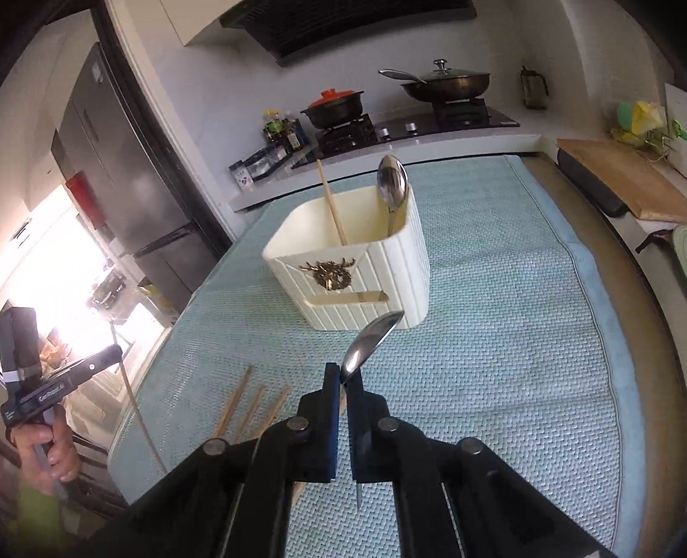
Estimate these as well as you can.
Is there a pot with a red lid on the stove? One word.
Yes
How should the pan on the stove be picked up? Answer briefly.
By its handle, in case it's hot
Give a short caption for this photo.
Gripper holding a spoon in a kitchen
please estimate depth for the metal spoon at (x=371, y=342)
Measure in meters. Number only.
0.124
